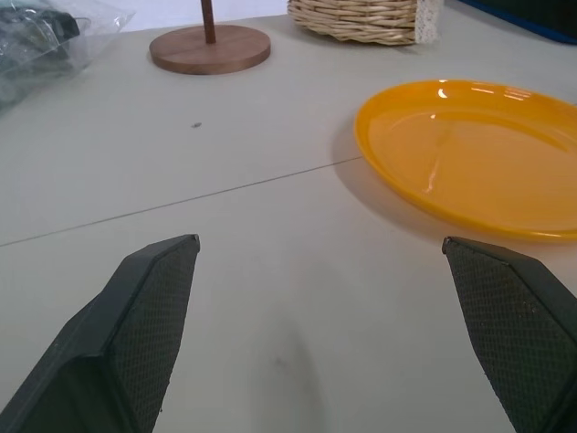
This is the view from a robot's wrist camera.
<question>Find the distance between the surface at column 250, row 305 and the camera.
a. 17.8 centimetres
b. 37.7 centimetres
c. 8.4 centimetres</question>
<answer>a.</answer>
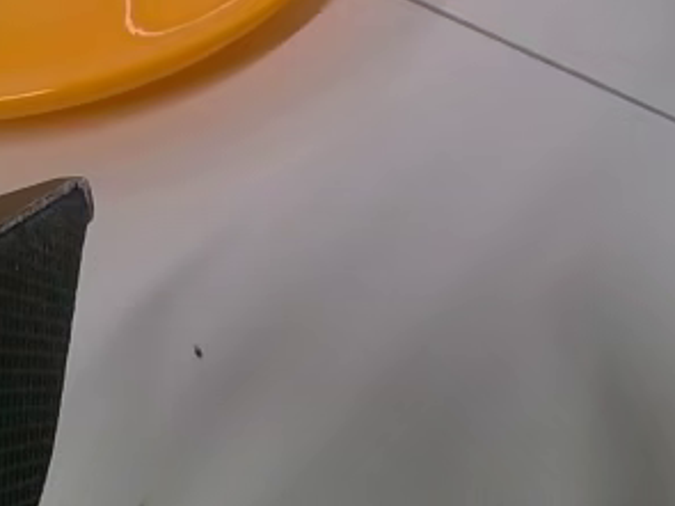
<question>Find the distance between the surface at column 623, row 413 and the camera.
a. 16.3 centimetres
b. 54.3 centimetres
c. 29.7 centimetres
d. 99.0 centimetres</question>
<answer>a.</answer>
